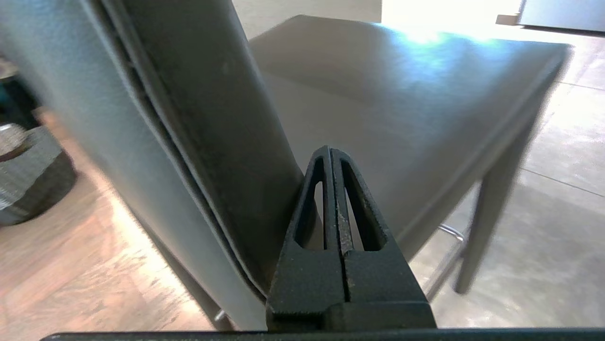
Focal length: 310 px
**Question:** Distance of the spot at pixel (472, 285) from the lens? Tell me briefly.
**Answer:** Around 69.3 cm.

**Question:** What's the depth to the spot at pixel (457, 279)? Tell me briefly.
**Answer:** Depth: 66.7 cm.

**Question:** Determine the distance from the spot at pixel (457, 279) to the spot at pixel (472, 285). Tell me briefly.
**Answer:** Just about 6.2 cm.

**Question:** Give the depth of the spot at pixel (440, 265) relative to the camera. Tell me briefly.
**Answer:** It's about 74.2 cm away.

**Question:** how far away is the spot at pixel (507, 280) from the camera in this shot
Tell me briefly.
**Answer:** Roughly 68.9 cm.

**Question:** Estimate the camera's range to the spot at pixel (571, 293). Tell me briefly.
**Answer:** 64.7 cm, roughly.

